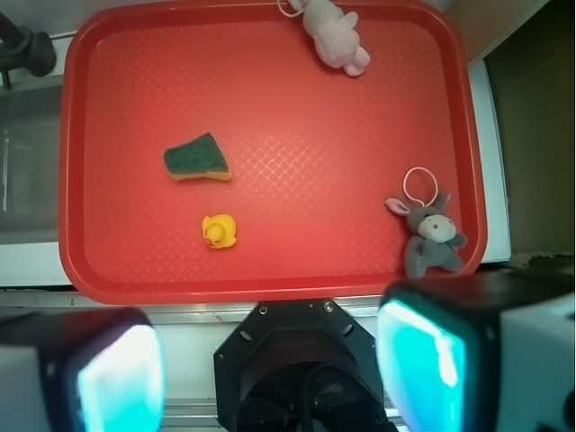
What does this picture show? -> It shows a red tray seen from above with a few small toys and a piece of sponge on it, and parts of a gripper at the bottom edge.
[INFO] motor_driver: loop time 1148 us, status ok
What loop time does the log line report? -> The log line reports a loop time of 1148 us.
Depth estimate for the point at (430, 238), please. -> 25.7 cm
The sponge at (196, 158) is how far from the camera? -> 28.3 cm
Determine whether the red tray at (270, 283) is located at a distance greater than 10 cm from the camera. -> Yes
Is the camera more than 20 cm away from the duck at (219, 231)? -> Yes
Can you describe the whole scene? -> A red tray with rounded corners holds a pink plush toy, a gray plush animal with a loop, a small yellow rubber duck and a green and yellow sponge piece. Black gripper parts with two bright bluish glowing surfaces come in from the bottom of the view. Part of a gray basin and a dark fitting can be seen at the left.
